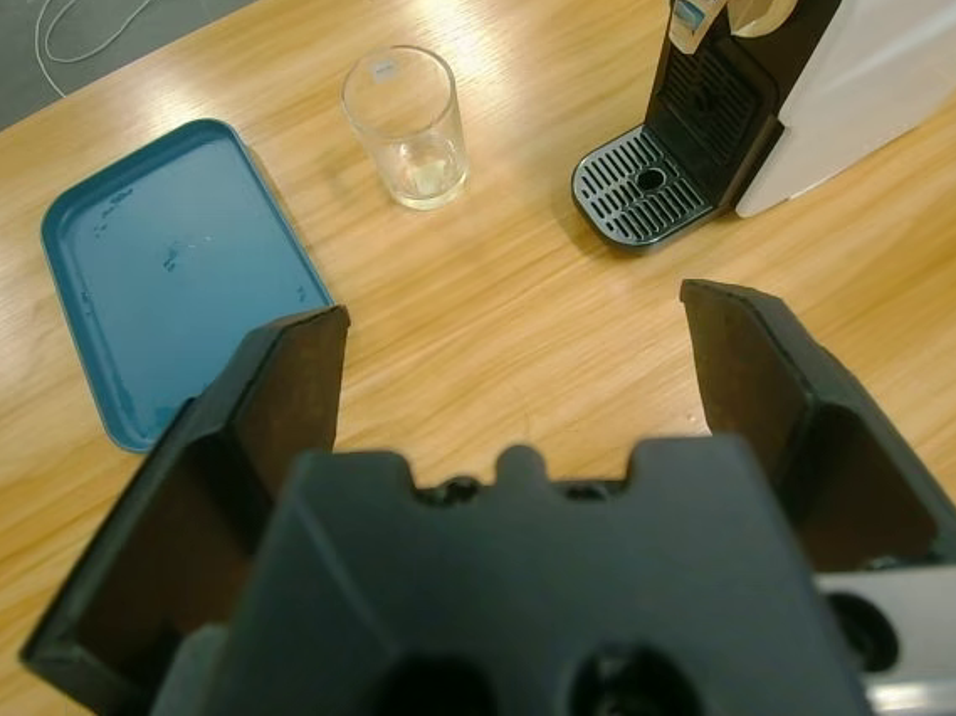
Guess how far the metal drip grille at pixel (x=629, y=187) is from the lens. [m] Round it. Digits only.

0.35

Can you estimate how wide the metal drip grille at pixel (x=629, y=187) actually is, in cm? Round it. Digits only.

7

